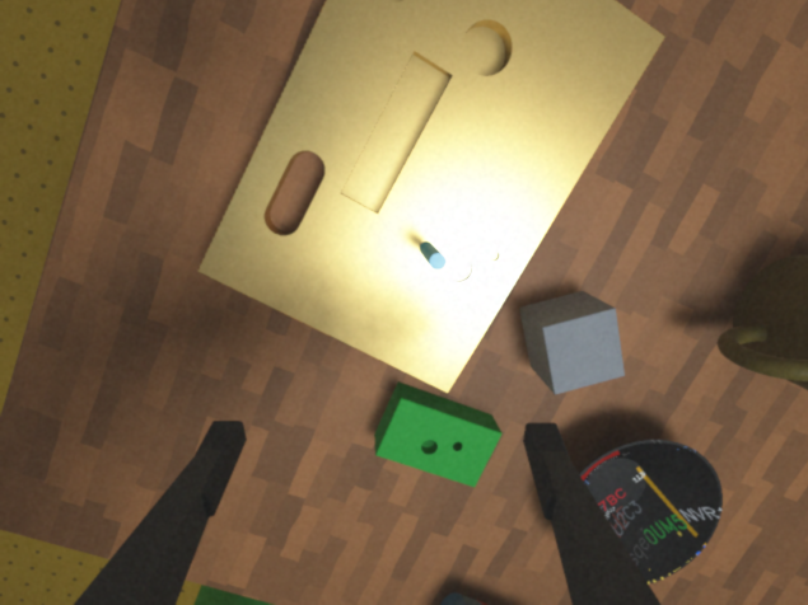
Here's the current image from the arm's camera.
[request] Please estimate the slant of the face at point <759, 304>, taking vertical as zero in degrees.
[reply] 0
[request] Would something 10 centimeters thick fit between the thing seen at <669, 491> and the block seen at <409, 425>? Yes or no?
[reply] no
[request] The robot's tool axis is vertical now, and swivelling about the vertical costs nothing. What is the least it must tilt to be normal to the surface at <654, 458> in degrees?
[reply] 44
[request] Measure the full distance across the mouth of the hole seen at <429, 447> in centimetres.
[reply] 1
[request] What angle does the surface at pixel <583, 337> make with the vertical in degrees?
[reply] 90
